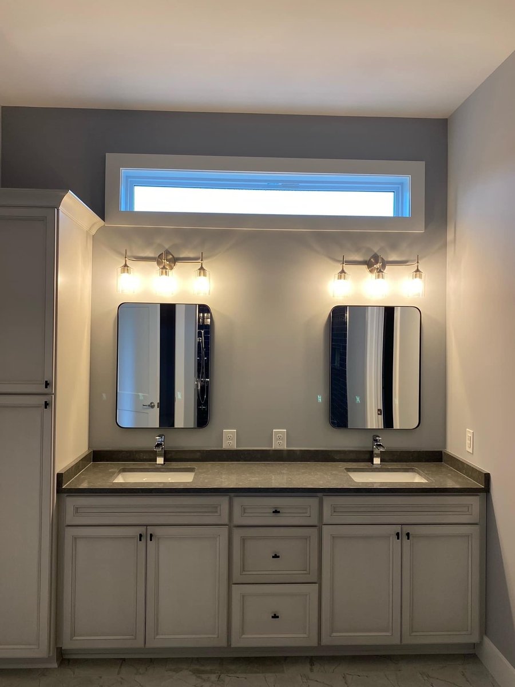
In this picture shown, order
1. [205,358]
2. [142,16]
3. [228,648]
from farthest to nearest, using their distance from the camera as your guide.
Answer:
[205,358]
[228,648]
[142,16]

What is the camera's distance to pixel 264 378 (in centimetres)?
289

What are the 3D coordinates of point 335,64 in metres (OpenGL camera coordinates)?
(0.38, 1.36, -2.37)

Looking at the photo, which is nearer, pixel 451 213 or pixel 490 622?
pixel 490 622

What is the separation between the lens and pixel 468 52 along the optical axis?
2254 millimetres

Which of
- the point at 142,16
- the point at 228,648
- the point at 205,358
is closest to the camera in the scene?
the point at 142,16

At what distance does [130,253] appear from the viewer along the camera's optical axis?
2.86 m

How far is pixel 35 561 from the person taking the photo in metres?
2.30

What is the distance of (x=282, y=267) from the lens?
9.52 ft

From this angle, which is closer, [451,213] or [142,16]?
[142,16]

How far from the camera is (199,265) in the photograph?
9.44ft

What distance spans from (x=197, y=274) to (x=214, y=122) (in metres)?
0.92

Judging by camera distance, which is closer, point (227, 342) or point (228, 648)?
point (228, 648)

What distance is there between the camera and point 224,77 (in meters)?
2.49

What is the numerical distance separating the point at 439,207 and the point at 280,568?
223 centimetres

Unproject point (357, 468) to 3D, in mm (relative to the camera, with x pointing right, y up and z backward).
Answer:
(573, -710, -2773)

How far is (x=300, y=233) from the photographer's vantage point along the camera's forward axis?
2.91 m

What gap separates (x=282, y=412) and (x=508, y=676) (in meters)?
1.62

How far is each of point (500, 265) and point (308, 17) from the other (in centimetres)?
140

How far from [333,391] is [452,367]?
71 cm

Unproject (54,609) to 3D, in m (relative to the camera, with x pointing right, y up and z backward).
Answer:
(-0.97, -1.27, -2.31)

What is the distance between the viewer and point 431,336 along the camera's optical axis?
2930mm

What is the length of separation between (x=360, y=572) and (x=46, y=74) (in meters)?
2.97
